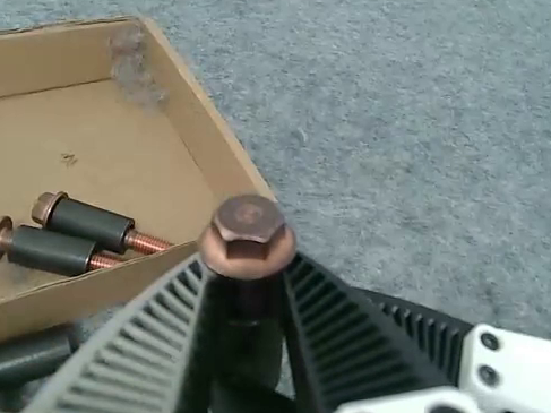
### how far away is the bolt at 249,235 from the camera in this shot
10.1 centimetres.

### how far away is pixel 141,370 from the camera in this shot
8.5 centimetres.

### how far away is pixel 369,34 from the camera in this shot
42.3 centimetres.

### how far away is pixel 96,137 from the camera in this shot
28.9 centimetres.

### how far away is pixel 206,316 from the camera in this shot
9.9 centimetres.

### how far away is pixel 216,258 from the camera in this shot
10.5 centimetres.

